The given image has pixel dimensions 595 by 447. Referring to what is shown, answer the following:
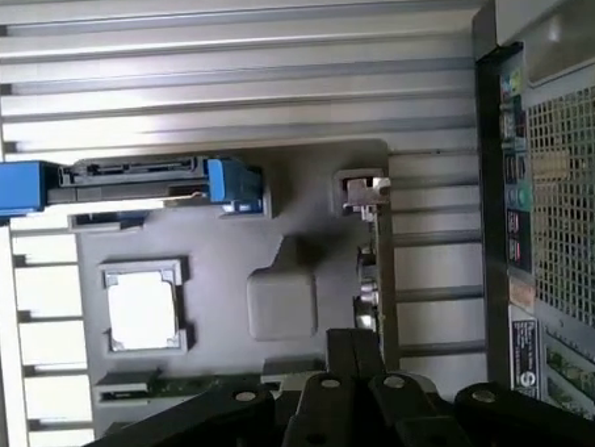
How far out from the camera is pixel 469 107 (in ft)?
1.139

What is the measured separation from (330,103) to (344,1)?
2.72 inches

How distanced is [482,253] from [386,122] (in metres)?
0.110

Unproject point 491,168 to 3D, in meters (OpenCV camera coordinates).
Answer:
(0.127, -0.036, 0.335)

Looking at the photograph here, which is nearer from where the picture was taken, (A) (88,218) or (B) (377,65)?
(A) (88,218)

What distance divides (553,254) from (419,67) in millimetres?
153

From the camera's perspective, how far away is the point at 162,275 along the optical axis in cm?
34.8

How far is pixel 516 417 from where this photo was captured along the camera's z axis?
0.098 meters

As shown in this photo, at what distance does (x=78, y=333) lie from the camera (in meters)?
0.371

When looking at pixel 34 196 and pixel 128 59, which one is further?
pixel 128 59

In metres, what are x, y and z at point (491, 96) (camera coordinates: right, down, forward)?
(0.127, -0.083, 0.331)

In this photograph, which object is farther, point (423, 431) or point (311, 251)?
point (311, 251)

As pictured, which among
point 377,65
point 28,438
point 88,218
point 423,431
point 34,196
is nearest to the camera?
point 423,431

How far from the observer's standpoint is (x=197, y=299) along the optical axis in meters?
0.359

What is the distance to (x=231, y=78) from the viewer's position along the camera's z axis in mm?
353

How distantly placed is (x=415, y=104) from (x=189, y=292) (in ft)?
0.661

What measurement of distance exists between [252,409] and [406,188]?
0.273 m

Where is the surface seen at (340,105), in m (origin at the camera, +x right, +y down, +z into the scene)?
(0.030, -0.081, 0.352)

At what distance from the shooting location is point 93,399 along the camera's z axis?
1.184ft

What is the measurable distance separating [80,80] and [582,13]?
1.011 ft

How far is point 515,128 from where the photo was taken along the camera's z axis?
1.015 ft

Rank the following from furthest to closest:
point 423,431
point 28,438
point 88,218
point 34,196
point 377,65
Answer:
1. point 28,438
2. point 377,65
3. point 88,218
4. point 34,196
5. point 423,431

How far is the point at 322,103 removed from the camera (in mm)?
352
